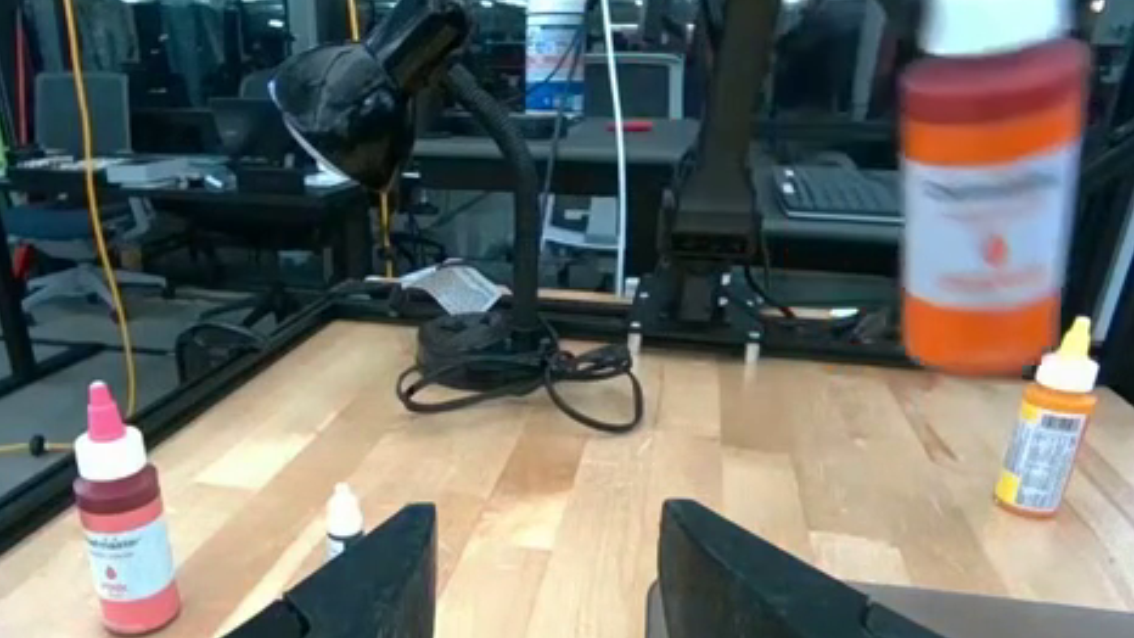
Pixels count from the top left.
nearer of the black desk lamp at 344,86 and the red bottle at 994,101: The red bottle
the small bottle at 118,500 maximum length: 11.8 centimeters
